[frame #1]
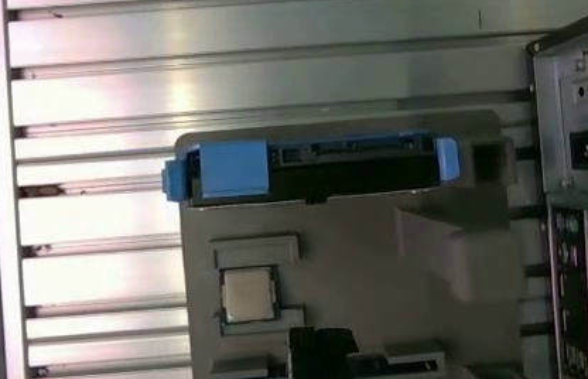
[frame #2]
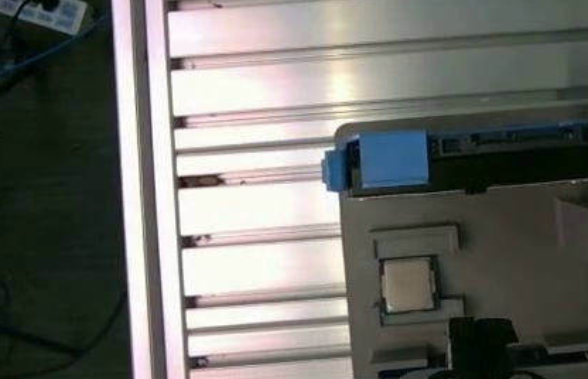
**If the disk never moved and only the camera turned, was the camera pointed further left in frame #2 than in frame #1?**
yes

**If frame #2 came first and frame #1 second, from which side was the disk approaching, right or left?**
right

